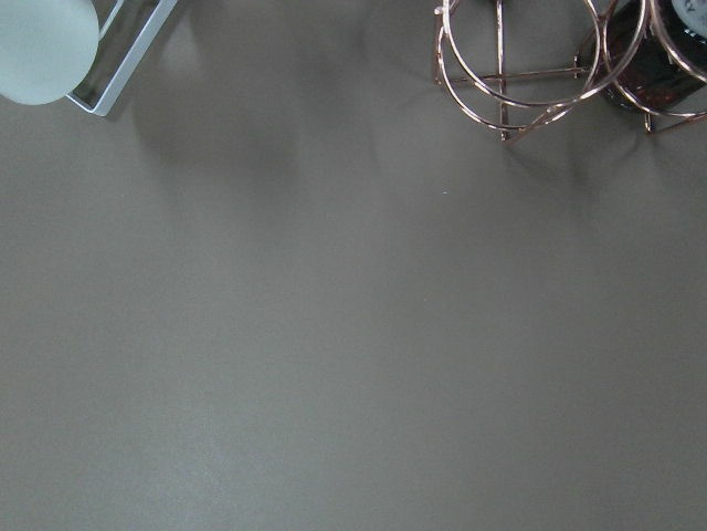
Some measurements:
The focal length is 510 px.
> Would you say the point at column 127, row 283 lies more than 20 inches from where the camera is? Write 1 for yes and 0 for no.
0
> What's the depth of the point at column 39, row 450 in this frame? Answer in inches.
Close to 16.1 inches.
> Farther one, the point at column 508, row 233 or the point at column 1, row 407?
Farther: the point at column 1, row 407
